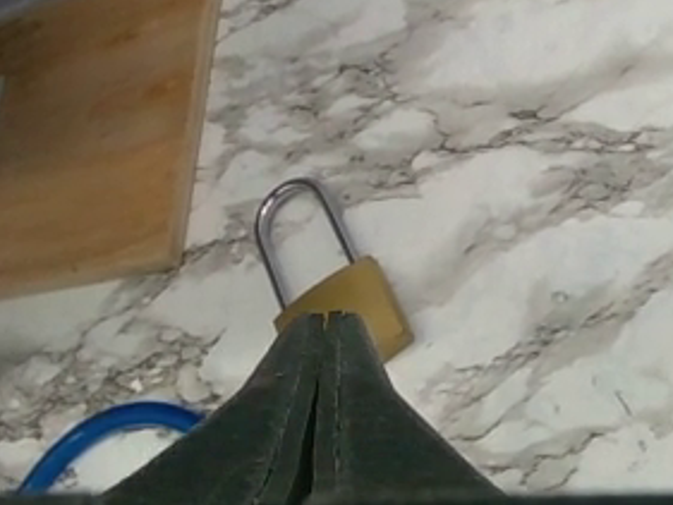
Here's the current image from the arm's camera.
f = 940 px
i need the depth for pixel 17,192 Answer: Around 589 mm
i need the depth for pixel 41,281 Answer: Around 549 mm
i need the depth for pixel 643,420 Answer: Around 352 mm
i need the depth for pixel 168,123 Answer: Around 542 mm
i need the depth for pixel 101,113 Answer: Around 577 mm
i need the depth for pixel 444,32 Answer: Around 477 mm
